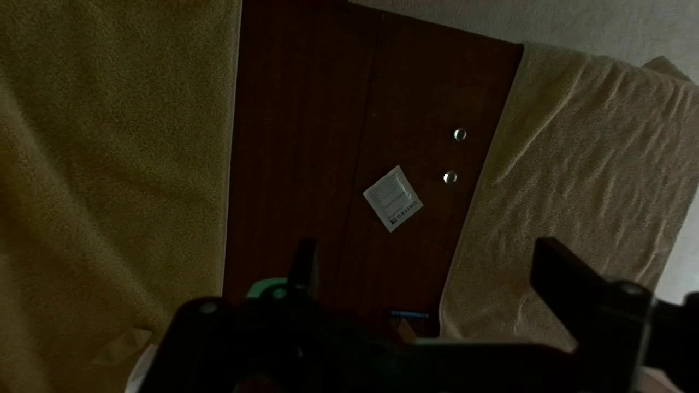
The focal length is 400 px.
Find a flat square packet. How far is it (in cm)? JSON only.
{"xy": [394, 198], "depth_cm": 56.4}
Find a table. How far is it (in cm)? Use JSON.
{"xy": [295, 164], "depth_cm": 50.1}
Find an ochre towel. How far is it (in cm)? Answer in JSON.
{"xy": [120, 136], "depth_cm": 41.5}
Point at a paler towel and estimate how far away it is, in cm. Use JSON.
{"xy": [590, 164], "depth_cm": 67.4}
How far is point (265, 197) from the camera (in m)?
0.501
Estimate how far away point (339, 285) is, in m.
0.585
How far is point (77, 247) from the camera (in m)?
0.429
